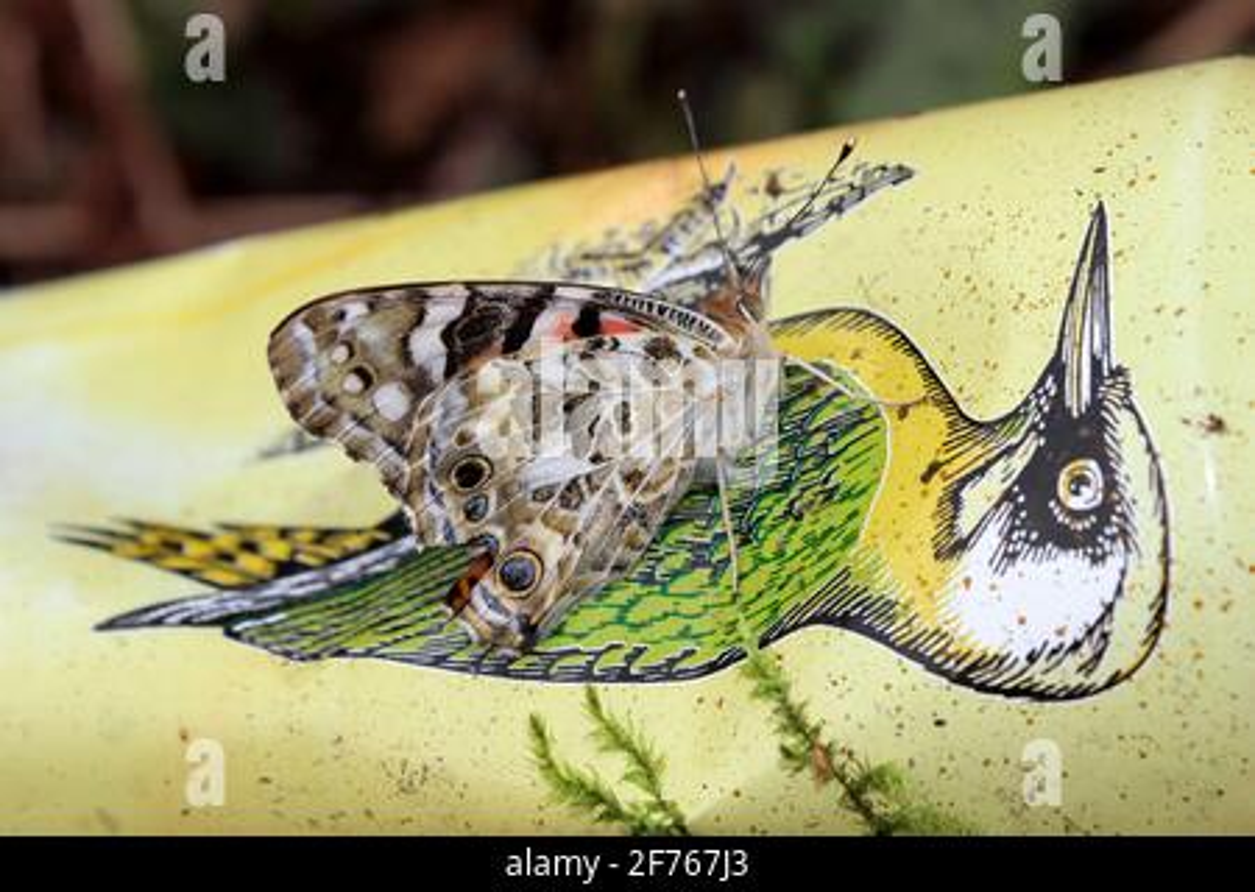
how big is the painted lady butterfly located at (x=539, y=416) lengthwise
=> 0.032 m
Find the depth of the painted lady butterfly located at (x=539, y=416).
=> 0.183 m
